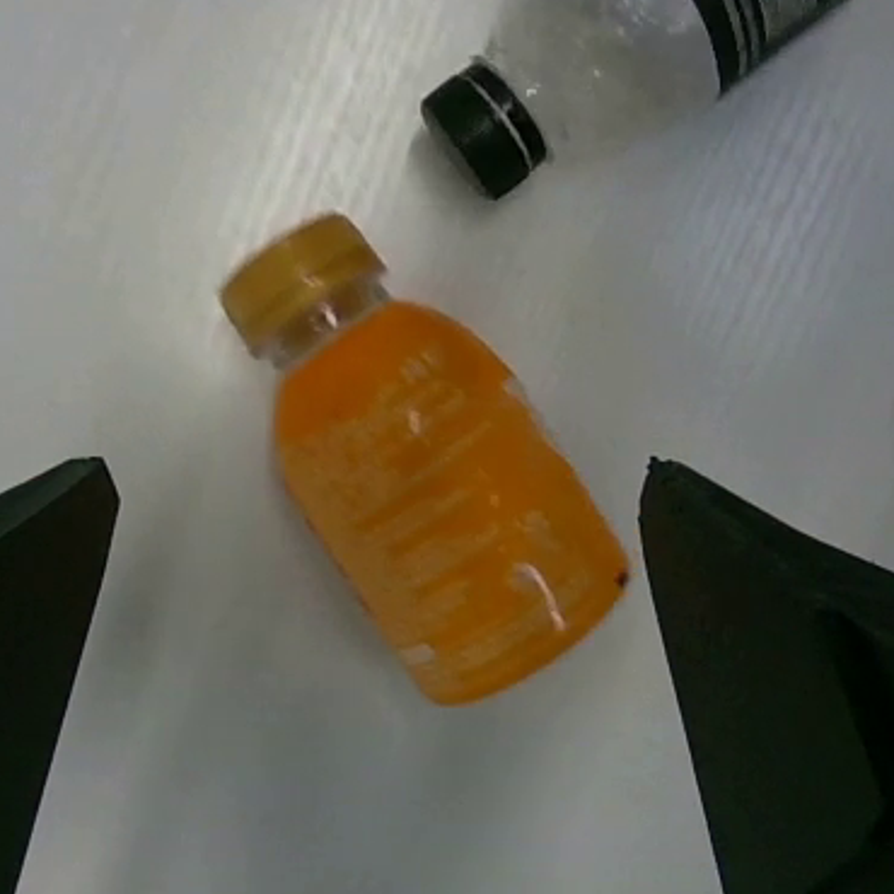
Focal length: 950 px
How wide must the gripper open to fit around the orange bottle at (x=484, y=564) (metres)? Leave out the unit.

0.060

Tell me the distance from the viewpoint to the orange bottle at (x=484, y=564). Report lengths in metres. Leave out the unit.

0.210

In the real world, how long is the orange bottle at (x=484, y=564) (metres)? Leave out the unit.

0.116

